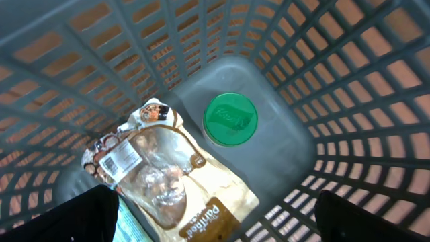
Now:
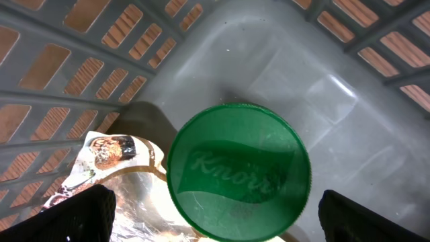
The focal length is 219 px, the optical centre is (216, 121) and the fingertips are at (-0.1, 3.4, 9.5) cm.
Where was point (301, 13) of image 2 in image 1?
[259, 70]
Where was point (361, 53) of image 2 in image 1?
[280, 92]
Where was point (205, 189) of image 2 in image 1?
[219, 122]
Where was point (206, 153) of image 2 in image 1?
[222, 108]
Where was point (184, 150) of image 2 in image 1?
[215, 105]
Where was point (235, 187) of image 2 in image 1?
[230, 123]
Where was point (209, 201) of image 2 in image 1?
[221, 125]
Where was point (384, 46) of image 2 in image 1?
[288, 90]
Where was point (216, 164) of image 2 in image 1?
[224, 113]
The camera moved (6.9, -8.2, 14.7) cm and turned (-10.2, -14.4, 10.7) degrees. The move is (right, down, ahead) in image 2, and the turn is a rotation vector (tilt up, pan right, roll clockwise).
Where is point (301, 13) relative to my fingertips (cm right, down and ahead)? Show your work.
In image 1: (259, 70)
Lens distortion: small
Without the rotation = (259, 70) rotated by (10.2, 14.4, -10.7) degrees = (309, 6)
Parallax in x = 309 - 301 = 8 px, too small to triangulate
Depth by eye ≈ 15.4 cm
Right of the camera ≈ 6.1 cm
Down from the camera ≈ -7.7 cm
From the fingertips = (right, down, depth) - fingertips = (6.1, -7.7, 15.4) - (-0.1, 3.4, 9.5) = (6.2, -11.1, 5.9) cm
Between the fingers? no
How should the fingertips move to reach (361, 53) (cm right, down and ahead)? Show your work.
In image 1: (280, 92)
Lens distortion: small
Without the rotation = (280, 92) rotated by (10.2, 14.4, -10.7) degrees = (339, 26)
Parallax in y = 26 - 53 = -27 px
Pixels from centre = 26 - 121 = -95 px
Depth = (focal length · move down - pixels from centre · move ahead) / parallax = (219 · (-8.2) - (-95) · 14.7) / (-27) = (-1795.8 - (-1396.5)) / (-27) = -399.3 / (-27) = 14.8 cm
Right of the camera = (x - centre x) · depth / focal length = (361 - 216) · 14.8 / 219 = 9.8 cm
Down from the camera = (y - centre y) · depth / focal length = (53 - 121) · 14.8 / 219 = -4.6 cm
From the fingertips = (right, down, depth) - fingertips = (9.8, -4.6, 14.8) - (-0.1, 3.4, 9.5) = (9.9, -8.0, 5.3) cm
Between the fingers? no
